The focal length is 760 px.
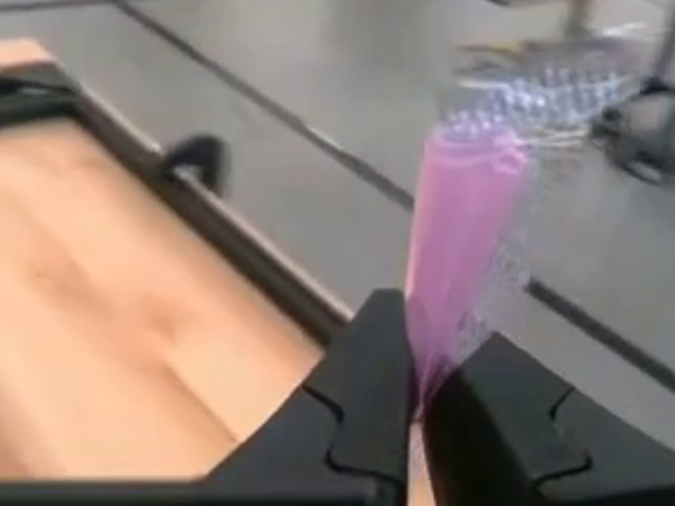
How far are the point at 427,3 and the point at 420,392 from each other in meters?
4.184

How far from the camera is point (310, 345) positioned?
53.3 centimetres

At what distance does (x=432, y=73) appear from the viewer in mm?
3247

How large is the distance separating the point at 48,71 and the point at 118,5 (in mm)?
2803

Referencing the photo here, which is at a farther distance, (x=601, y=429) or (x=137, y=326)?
(x=137, y=326)

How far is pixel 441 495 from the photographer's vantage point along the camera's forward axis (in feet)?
0.295

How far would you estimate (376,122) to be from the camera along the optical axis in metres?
2.769

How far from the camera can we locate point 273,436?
67mm

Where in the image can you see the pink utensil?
(462,249)

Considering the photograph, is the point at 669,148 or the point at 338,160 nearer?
the point at 338,160

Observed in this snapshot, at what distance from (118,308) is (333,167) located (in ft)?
6.446

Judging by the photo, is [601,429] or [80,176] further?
[80,176]

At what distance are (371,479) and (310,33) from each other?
3.489 metres

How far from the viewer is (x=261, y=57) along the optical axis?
307.9 cm

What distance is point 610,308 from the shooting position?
2116mm

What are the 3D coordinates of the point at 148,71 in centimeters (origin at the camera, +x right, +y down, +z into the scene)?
(-70.5, -68.2, 281.3)

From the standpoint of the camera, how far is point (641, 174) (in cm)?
283.6

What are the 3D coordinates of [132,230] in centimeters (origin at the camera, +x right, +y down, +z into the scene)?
(-16.1, -1.8, 60.2)
